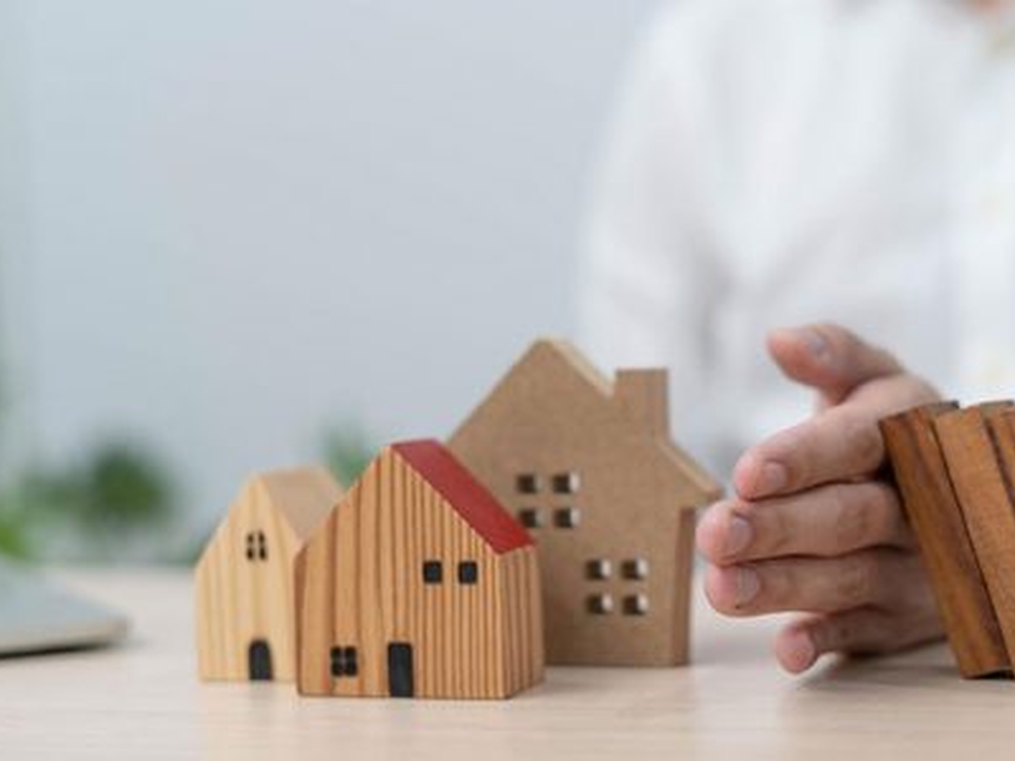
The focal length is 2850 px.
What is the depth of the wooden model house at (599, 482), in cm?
82.9
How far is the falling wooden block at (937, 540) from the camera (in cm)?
79.1
